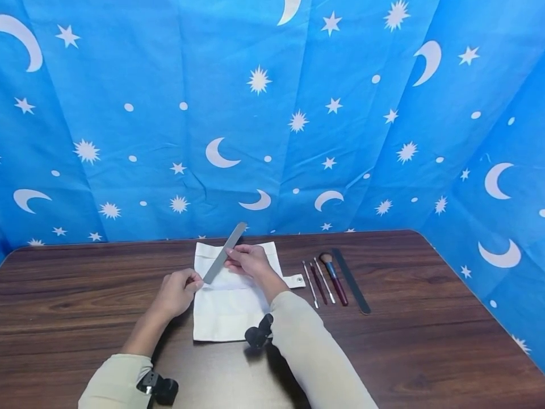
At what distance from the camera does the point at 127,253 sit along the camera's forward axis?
1.987ft

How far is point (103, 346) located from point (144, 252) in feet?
0.75

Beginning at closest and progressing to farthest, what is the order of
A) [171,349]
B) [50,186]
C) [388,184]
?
[171,349] → [50,186] → [388,184]

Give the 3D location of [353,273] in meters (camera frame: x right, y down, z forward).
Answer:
(0.176, 0.168, 0.626)

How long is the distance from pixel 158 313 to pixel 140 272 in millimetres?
185

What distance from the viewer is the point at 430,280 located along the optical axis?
639mm

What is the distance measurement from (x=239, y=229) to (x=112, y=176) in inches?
11.47

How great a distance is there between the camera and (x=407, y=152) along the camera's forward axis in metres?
0.60

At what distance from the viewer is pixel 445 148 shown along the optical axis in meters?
0.61

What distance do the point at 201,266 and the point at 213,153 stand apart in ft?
0.90

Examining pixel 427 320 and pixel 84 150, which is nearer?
pixel 84 150

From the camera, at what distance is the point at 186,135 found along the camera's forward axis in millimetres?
480

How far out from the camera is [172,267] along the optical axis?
57.7cm

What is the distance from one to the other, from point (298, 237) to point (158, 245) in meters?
0.34

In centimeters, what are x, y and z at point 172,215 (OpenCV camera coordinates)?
(-22.8, 2.9, 60.3)

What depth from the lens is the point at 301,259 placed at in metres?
0.64

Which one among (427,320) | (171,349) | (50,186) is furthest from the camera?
(427,320)

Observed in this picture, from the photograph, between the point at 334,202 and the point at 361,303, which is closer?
the point at 361,303

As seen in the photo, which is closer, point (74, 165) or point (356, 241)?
point (74, 165)

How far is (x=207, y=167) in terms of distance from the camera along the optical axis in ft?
1.73

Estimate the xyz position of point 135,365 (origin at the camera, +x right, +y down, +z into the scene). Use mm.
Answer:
(-184, 242, 349)

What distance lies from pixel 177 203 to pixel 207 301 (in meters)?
0.23

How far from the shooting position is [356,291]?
0.59 m
